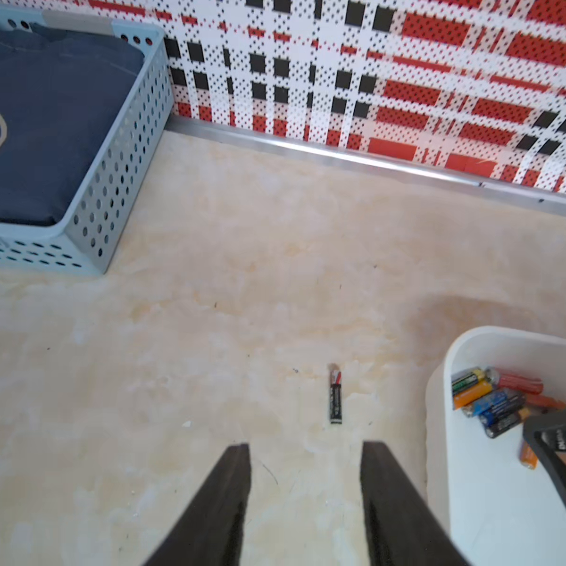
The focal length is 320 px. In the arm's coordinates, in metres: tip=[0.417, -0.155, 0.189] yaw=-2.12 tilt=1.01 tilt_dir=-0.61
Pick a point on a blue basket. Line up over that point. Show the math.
Blue basket: pixel (74, 246)
Spot straight below the gripper: (281, 472)
Gap right in the image ≈ -0.184 m
Gap up in the image ≈ 0.156 m
Image right, in the arm's axes = (cos(yaw), sin(yaw)) = (cos(-2.12), sin(-2.12)) = (-0.522, -0.853)
Image up, in the arm's axes = (-sin(yaw), cos(yaw)) = (0.853, -0.522)
Move = gap right * image right + gap up * image up = -0.184 * (-0.522, -0.853) + 0.156 * (0.853, -0.522) = (0.229, 0.076) m
New position = tip + move = (0.417, -0.155) + (0.229, 0.076) = (0.646, -0.079) m
Length of the move = sqrt(0.229^2 + 0.076^2) = 0.241 m
Lined up already (within 0.02 m)? 0.241 >= 0.02, so no
